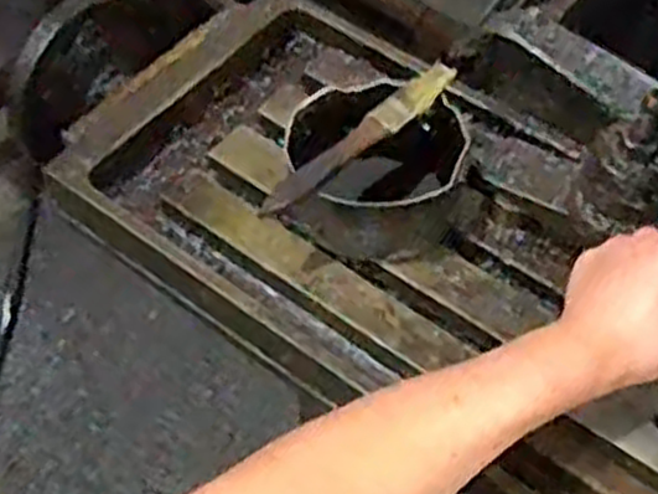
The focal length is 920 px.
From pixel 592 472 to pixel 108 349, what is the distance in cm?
109.9

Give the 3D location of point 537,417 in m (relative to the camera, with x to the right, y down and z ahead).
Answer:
(0.097, 0.079, 0.423)

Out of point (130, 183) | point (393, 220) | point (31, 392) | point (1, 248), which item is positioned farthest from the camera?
point (1, 248)

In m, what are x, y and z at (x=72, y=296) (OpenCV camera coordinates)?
(-0.418, 0.080, 1.513)

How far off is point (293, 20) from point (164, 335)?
34.17 inches

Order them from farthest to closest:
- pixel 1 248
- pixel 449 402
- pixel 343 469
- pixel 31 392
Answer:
1. pixel 1 248
2. pixel 31 392
3. pixel 449 402
4. pixel 343 469

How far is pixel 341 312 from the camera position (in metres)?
0.543

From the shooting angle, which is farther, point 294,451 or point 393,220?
point 393,220

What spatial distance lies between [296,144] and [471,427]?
9.13 inches

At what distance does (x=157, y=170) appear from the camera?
2.117 ft

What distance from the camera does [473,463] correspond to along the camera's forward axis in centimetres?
40.6

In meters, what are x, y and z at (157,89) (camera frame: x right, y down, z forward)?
(-0.121, -0.111, 0.655)

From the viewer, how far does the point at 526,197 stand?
56.4cm

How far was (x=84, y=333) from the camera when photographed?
1.485 meters

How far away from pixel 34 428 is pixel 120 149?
3.026 feet

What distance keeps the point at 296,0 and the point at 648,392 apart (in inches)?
15.65

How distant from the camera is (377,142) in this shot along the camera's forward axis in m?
0.549

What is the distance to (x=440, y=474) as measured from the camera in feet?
1.290

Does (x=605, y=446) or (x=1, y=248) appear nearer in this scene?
(x=605, y=446)

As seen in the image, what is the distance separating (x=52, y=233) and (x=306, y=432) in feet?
4.129

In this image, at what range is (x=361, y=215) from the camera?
548mm

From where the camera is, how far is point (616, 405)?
0.494 metres

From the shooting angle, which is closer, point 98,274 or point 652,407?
point 652,407
